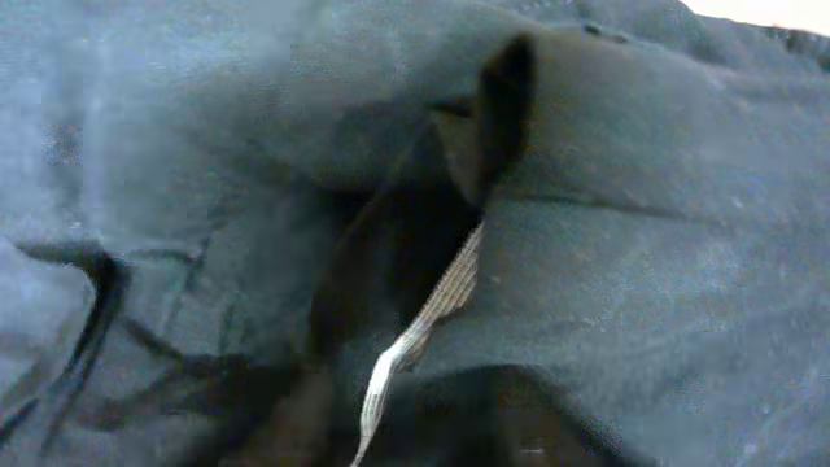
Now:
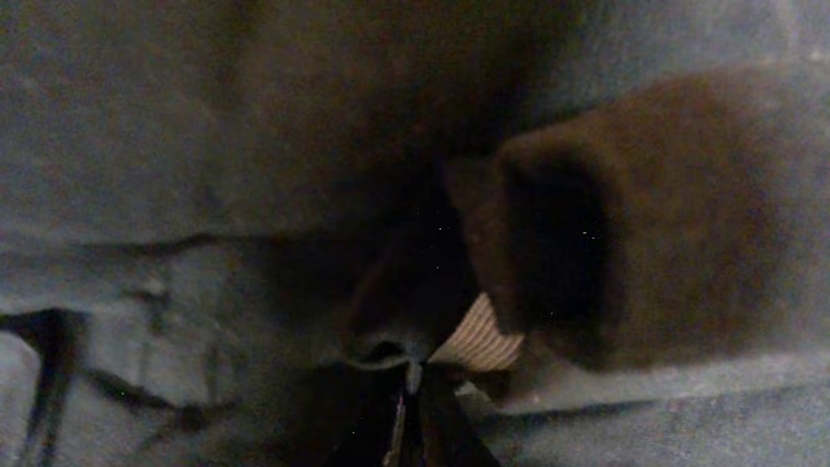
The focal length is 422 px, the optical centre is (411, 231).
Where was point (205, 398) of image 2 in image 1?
[214, 353]
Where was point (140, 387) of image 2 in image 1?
[164, 335]
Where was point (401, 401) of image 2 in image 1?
on the gripper
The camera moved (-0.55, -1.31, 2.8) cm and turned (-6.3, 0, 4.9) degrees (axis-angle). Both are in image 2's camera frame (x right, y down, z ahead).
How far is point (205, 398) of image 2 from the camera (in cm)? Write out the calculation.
Match in image 1: (214, 353)
Lens distortion: small
Without the rotation = (214, 353) rotated by (6.3, 0, -4.9) degrees = (228, 320)
Disparity in y = 320 - 398 = -78 px
Pixels from centre = 320 - 231 = 89 px
Depth = (focal length * move down - pixels from centre * move ahead) / disparity = (422 * (-1.31) - 89 * 2.8) / (-78) = (-552.82 - 249.2) / (-78) = -802.02 / (-78) = 10.3 cm
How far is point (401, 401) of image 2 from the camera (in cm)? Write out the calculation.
Match in image 1: it moves with the camera, so can't triangulate
Estimated depth: about 7.5 cm
